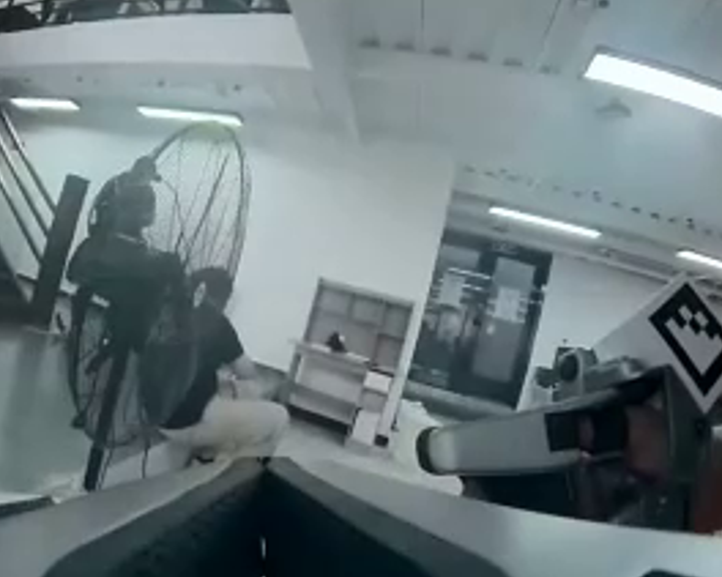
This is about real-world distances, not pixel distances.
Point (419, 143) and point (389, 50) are 117.9cm apart.
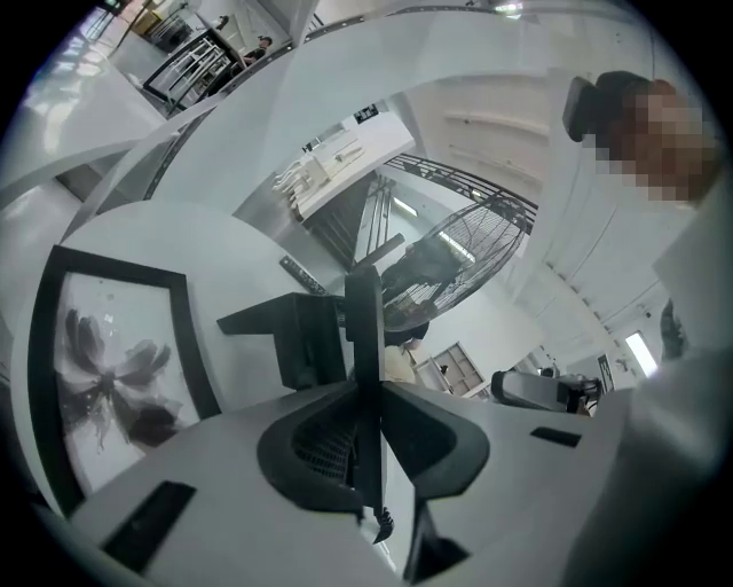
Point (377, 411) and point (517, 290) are 362.7cm apart.
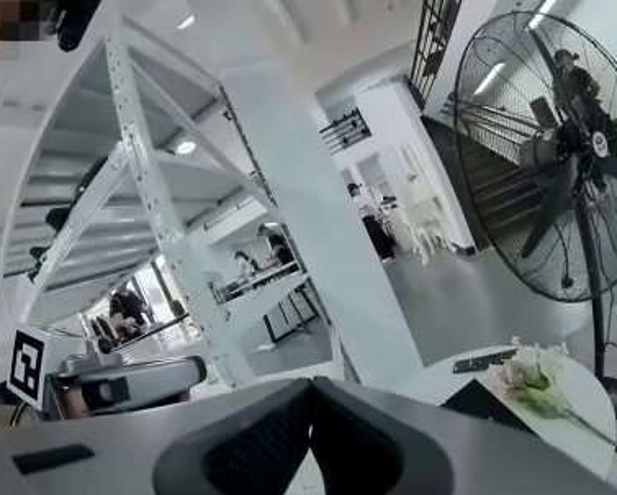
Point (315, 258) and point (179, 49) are 86.9cm apart.
